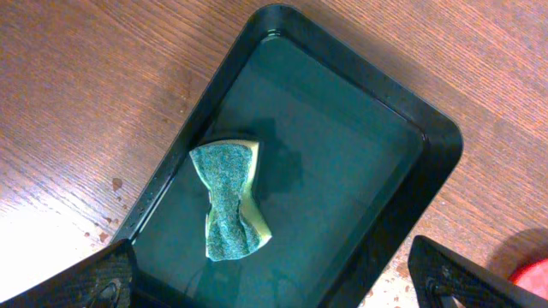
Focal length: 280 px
Input: Check whether the sponge at pixel 225,158 sits less than 10 inches away from the jaw tips.
Output: Yes
Input: How far left or right should I steer the arm to line up with the black tray at pixel 362,149?
Output: 3.1 inches right
Input: The black tray at pixel 362,149: still ahead of the fingertips after they advance 10 inches in the direction they face?
Output: No
